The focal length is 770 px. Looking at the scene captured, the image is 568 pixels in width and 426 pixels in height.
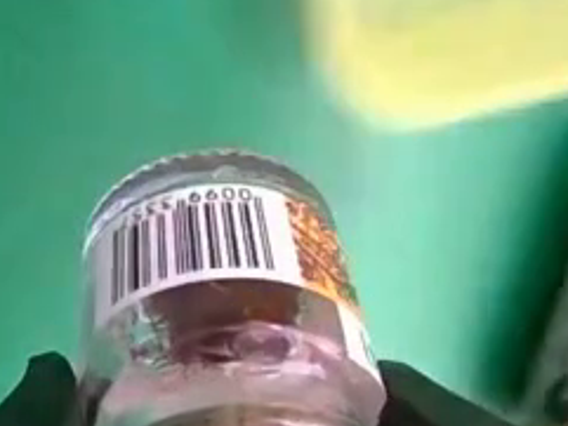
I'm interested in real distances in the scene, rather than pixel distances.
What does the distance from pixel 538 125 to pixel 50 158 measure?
14.0 centimetres

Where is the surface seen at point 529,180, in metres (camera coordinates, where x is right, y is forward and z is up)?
(0.070, 0.240, 0.009)

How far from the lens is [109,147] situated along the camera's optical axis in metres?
0.219

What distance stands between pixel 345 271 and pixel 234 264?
2.1 cm

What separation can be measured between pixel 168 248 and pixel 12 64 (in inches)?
5.05

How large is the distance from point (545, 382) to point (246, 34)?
0.135m

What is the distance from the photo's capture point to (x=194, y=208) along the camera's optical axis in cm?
10.7

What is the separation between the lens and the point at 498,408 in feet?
0.901

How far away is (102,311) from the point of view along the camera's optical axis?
0.101 metres

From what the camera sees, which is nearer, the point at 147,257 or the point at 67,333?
the point at 147,257

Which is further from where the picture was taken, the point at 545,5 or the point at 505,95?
the point at 545,5

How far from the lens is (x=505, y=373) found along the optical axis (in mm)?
269

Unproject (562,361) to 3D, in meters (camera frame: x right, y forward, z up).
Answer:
(0.078, 0.231, -0.043)

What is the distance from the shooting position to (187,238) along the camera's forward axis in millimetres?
103

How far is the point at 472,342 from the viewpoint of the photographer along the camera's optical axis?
262 mm

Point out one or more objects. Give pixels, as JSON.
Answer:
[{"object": "clear glass jar", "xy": [225, 389]}]

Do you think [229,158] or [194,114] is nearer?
[229,158]

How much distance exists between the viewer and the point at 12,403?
0.275 feet
